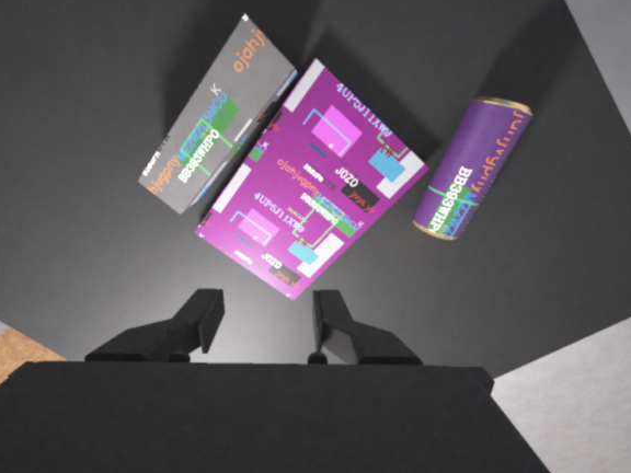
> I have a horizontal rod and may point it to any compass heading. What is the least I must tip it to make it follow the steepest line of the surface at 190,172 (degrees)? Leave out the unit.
0
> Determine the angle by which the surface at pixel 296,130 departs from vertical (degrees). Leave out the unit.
90
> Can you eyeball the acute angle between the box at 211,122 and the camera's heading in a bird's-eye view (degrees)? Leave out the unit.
45
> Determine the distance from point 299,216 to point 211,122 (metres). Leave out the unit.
0.139
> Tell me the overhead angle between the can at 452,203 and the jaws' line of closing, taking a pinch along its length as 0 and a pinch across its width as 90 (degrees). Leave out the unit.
75
